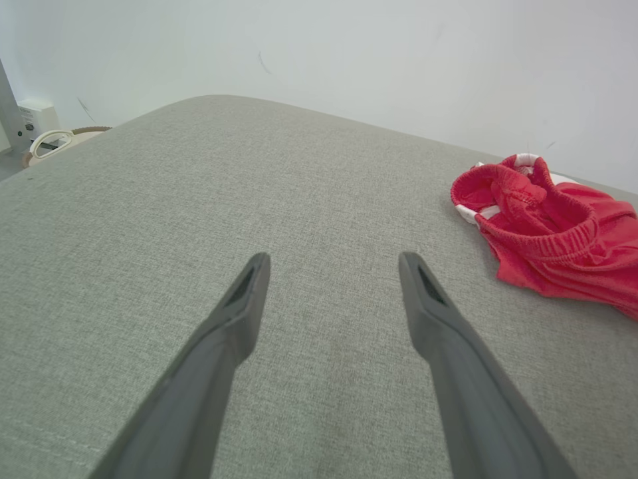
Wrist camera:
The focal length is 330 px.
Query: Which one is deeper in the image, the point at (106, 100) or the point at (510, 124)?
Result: The point at (106, 100)
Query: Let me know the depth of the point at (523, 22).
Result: 465 millimetres
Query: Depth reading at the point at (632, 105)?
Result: 486 millimetres
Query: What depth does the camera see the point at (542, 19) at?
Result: 456 millimetres
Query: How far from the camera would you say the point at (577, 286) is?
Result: 194 millimetres
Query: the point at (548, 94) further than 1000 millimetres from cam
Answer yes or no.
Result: No
